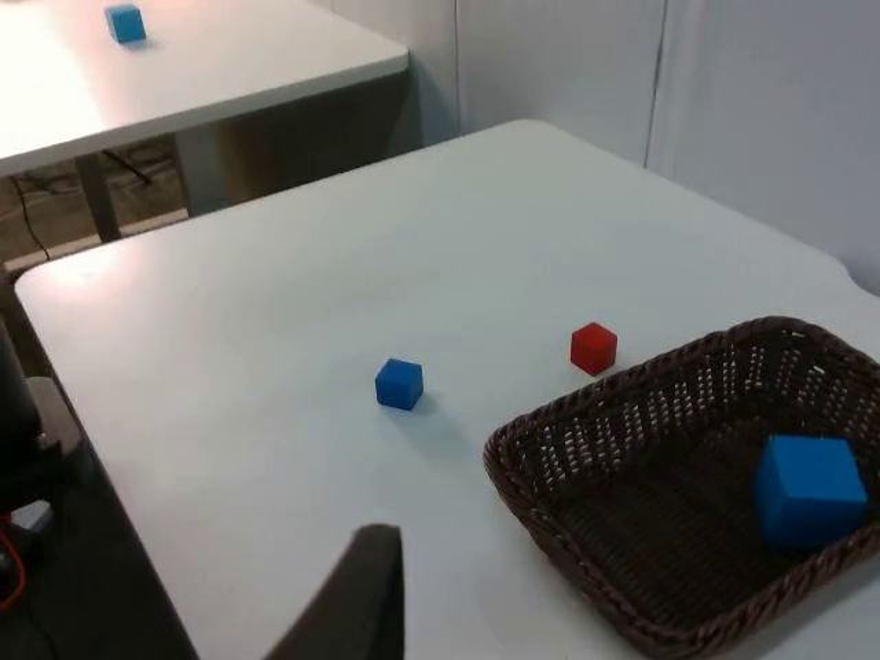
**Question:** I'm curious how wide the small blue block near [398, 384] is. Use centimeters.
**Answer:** 4.1

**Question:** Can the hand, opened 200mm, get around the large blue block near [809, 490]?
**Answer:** yes

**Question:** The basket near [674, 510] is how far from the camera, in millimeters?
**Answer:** 574

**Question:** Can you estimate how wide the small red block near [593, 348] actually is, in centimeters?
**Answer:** 3.9

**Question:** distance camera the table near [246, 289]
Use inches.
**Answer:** 32.8

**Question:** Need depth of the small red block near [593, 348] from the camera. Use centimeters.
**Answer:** 69.3

